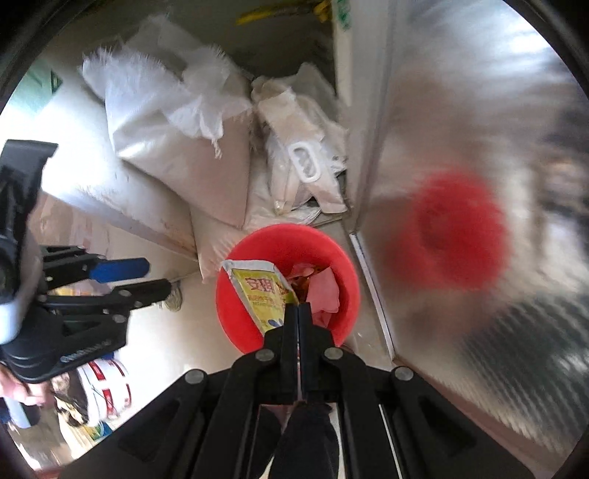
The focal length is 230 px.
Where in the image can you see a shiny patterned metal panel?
[478,110]

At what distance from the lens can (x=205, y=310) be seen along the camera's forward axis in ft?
1.95

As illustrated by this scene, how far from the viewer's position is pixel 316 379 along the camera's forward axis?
0.07 m

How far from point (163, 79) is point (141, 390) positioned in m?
0.94

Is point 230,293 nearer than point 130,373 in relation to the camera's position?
Yes

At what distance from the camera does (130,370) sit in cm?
60.0

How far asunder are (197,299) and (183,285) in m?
0.07

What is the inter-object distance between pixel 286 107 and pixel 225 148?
0.360 ft

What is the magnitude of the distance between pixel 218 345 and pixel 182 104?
0.58 meters

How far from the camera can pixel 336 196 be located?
390mm

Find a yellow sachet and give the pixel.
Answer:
[261, 290]

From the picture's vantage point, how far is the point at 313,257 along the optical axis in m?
0.47

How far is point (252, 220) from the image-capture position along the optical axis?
0.46 metres

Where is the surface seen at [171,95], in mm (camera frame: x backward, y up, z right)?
(-179, 176, -141)

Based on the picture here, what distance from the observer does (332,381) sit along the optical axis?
6.9 cm

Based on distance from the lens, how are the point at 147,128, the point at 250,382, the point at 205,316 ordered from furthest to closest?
1. the point at 205,316
2. the point at 147,128
3. the point at 250,382

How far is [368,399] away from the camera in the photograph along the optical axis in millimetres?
53

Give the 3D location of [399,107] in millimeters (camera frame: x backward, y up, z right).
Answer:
(-119, 99, 71)

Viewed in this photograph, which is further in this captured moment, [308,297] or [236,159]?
[308,297]
